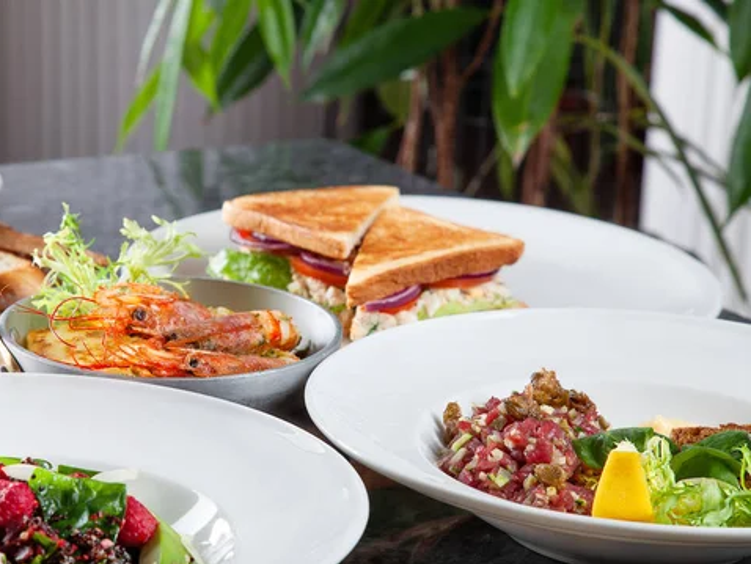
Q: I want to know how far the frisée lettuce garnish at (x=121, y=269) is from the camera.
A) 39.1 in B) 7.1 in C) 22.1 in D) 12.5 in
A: A) 39.1 in
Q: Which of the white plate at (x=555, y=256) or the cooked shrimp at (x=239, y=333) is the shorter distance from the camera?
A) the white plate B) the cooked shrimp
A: B) the cooked shrimp
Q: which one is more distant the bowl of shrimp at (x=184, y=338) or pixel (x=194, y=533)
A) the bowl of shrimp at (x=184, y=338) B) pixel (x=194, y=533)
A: A) the bowl of shrimp at (x=184, y=338)
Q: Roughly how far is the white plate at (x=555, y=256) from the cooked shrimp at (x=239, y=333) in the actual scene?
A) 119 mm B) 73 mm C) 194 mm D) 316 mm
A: D) 316 mm
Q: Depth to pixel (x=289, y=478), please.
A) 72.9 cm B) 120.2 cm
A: A) 72.9 cm
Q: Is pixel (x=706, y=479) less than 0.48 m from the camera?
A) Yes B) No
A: B) No
